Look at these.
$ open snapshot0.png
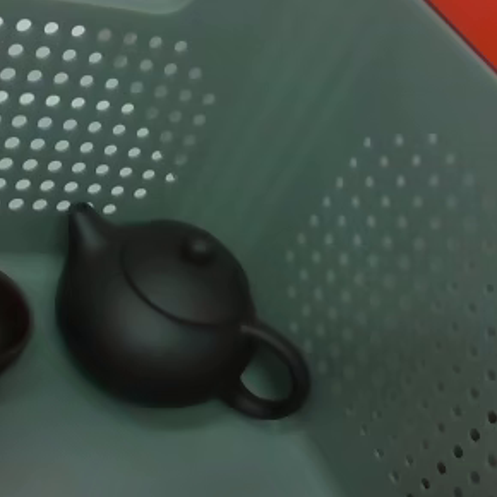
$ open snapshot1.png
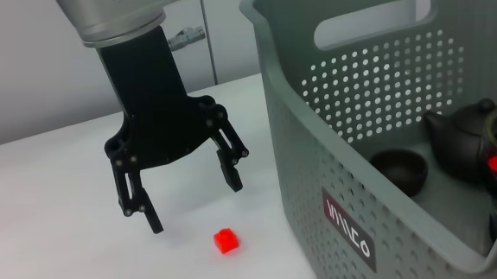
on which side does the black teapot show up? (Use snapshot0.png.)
left
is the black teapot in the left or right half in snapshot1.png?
right
